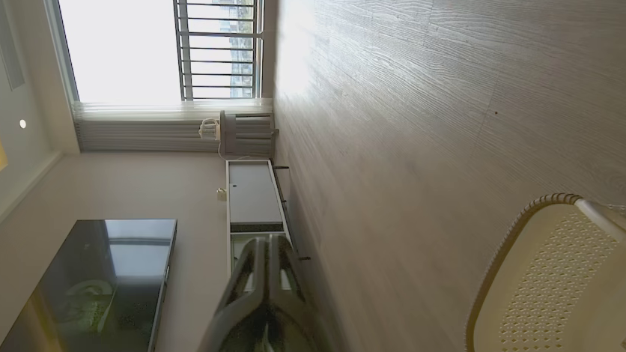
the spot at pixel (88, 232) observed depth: 8 feet.
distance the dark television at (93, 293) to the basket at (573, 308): 8 feet.
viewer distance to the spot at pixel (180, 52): 12 feet.
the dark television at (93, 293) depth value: 7 feet.
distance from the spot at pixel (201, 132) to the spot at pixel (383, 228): 8 feet.
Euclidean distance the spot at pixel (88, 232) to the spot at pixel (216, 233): 3 feet.
